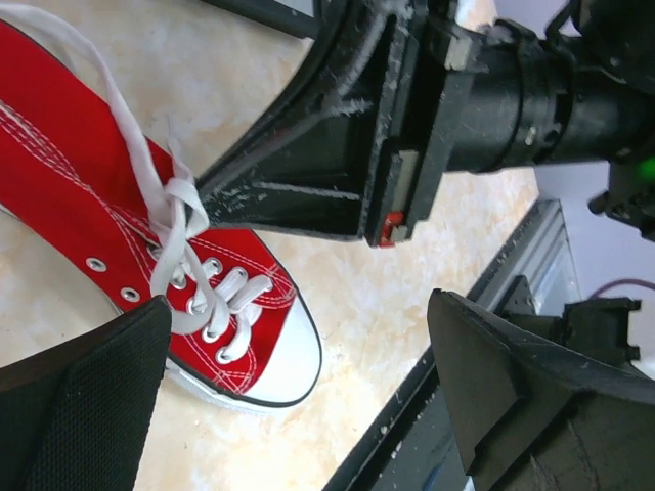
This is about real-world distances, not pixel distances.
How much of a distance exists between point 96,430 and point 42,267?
137 millimetres

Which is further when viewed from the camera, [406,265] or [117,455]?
[406,265]

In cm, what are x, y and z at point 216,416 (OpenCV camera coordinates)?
(-6.7, 10.3, 26.1)

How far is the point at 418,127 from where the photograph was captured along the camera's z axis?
0.171m

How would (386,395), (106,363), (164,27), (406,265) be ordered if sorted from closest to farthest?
(106,363)
(164,27)
(386,395)
(406,265)

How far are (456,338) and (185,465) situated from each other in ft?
0.636

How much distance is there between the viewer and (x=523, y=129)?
183 mm

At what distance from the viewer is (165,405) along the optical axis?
23.7 centimetres

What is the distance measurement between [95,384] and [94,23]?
0.668ft

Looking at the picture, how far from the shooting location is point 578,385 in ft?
0.231

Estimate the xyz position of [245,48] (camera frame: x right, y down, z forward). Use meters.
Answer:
(-0.055, -0.130, 0.289)

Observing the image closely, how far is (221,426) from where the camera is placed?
26.3 cm

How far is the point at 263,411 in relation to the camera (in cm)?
24.3

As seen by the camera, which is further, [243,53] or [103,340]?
[243,53]

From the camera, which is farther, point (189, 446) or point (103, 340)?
point (189, 446)

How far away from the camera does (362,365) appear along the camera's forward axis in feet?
1.192

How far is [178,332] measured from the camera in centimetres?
19.5

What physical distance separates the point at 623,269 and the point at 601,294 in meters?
0.062

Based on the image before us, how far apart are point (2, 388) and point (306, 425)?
0.888ft

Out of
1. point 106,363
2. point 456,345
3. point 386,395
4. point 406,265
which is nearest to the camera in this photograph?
point 106,363

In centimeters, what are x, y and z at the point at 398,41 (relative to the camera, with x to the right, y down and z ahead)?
(2.3, -6.8, 14.7)

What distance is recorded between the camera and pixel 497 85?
176 mm

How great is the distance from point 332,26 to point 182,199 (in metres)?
0.092
